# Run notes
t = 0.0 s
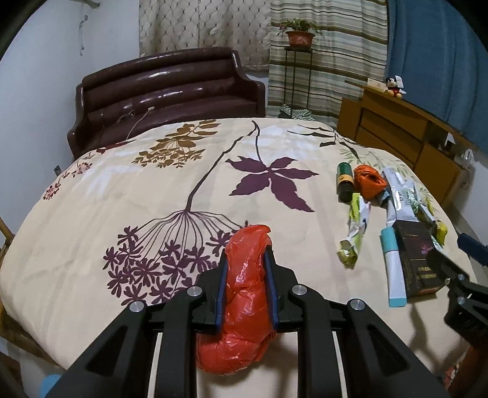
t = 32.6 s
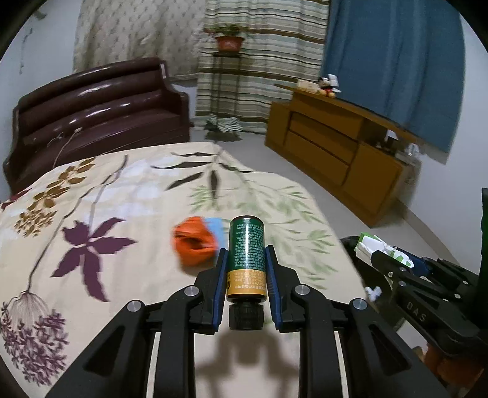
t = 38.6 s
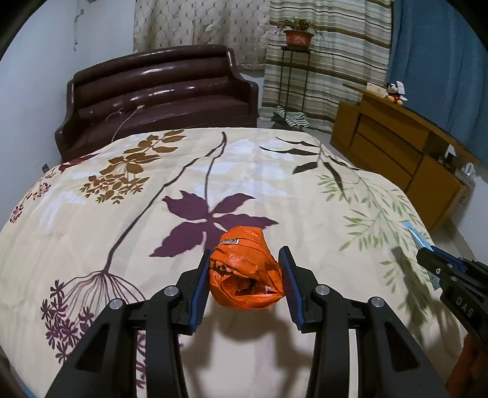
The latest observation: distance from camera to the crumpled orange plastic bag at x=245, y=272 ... 93 millimetres
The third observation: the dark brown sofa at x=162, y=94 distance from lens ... 1565 millimetres
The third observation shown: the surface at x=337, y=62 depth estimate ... 1495 millimetres
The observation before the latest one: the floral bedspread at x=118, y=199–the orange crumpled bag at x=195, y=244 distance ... 165 millimetres
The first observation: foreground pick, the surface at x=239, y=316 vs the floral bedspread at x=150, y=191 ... the surface at x=239, y=316
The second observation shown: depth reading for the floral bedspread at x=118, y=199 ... 245 millimetres
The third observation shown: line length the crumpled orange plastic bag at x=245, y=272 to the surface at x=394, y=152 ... 1484 millimetres
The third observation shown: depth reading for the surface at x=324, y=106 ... 1863 millimetres
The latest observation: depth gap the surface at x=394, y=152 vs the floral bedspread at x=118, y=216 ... 837 millimetres
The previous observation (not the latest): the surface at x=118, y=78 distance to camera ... 1397 millimetres
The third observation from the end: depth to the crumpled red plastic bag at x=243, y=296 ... 83 millimetres
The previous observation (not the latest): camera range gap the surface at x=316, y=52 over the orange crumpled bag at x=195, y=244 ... 1346 millimetres
